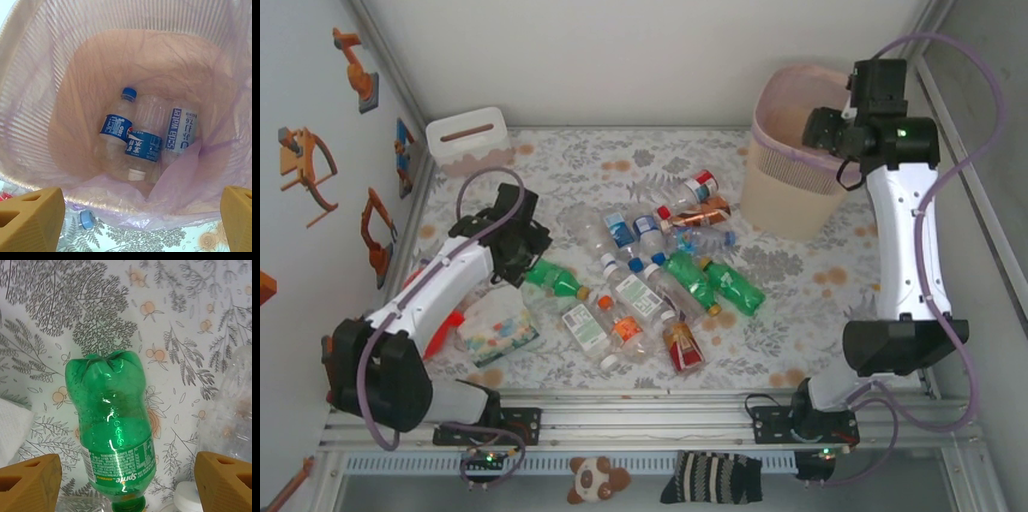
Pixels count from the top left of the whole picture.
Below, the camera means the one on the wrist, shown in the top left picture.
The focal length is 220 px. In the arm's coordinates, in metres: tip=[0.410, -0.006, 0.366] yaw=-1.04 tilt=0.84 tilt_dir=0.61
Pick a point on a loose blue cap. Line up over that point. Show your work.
Loose blue cap: pixel (86, 219)
Where the gripper would land: (149, 200)
Gap right in the image ≈ -0.129 m
Gap up in the image ≈ -0.026 m
Image right, in the arm's axes = (cos(yaw), sin(yaw)) = (cos(-1.04), sin(-1.04)) = (0.506, -0.862)
Image up, in the arm's axes = (-sin(yaw), cos(yaw)) = (0.862, 0.506)
Move = gap right · image right + gap up · image up = -0.129 · (0.506, -0.862) + (-0.026) · (0.862, 0.506) = (-0.088, 0.098) m
Goal = tip + move = (0.410, -0.006) + (-0.088, 0.098) = (0.322, 0.092) m
Distance to move = √((-0.088)² + 0.098²) = 0.132 m
Lined up already (within 0.02 m)? 0.132 ≥ 0.02, so no
